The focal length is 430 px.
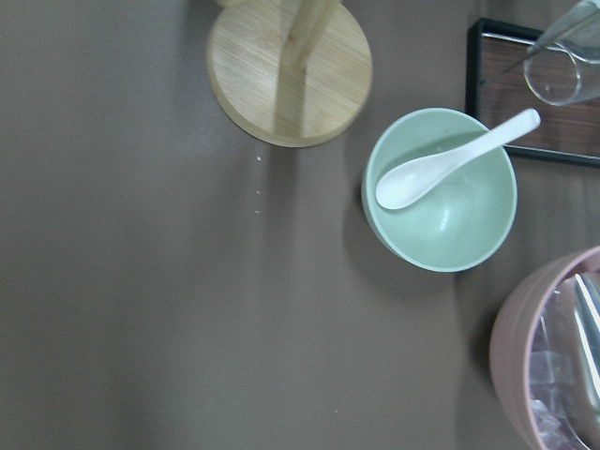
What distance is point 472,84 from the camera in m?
0.435

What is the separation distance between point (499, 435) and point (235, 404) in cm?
24.8

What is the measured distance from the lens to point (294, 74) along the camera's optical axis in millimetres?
383

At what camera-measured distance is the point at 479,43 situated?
0.433 meters

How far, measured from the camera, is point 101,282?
341mm

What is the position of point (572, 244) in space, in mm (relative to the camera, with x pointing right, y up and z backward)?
(278, -21, -443)

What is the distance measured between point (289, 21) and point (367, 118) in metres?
0.111

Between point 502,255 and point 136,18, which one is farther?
point 502,255

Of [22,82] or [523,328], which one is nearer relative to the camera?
[523,328]

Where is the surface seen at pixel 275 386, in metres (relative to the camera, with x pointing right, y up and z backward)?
(-0.022, -0.136, -0.363)

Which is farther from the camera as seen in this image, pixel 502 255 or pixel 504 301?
pixel 502 255

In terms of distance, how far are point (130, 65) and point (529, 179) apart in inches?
15.46

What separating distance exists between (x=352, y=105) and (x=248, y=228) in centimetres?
14.7

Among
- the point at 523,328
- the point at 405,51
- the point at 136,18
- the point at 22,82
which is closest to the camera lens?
the point at 523,328

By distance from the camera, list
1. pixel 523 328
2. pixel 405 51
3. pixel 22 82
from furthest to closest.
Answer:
1. pixel 405 51
2. pixel 22 82
3. pixel 523 328

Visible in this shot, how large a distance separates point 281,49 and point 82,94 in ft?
0.560

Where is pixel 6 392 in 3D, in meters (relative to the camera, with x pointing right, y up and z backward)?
(-0.217, -0.124, -0.318)

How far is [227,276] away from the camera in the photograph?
363 mm

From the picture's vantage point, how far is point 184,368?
34.8 centimetres

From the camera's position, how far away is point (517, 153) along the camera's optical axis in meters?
0.433

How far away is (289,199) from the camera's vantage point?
1.254 feet

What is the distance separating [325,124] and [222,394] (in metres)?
0.246

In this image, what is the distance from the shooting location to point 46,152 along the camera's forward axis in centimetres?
34.2
